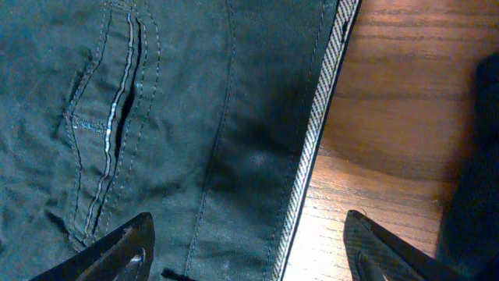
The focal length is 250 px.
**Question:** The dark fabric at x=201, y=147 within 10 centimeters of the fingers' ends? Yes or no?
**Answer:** Yes

